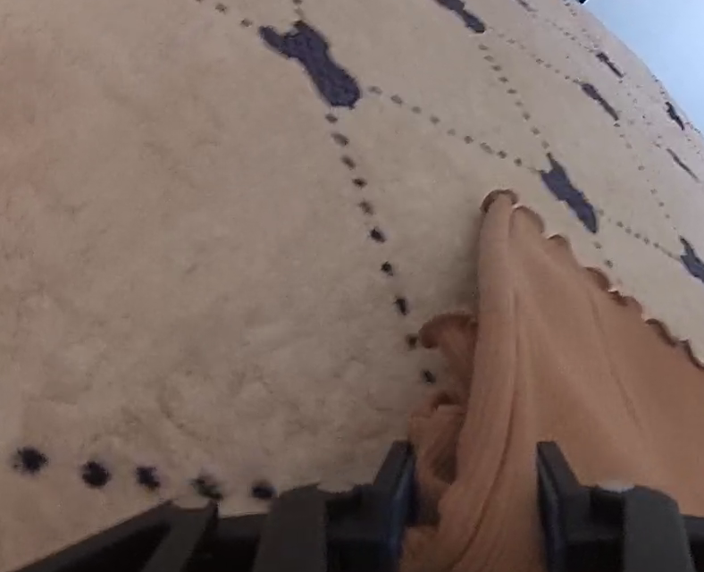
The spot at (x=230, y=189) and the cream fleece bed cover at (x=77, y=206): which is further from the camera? the spot at (x=230, y=189)
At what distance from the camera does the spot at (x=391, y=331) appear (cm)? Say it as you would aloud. twenty-one centimetres
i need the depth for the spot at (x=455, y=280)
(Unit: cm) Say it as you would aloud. twenty-six centimetres
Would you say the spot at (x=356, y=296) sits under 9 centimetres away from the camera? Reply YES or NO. NO
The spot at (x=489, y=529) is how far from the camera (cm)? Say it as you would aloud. thirteen centimetres
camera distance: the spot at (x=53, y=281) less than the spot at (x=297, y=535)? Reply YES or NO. NO
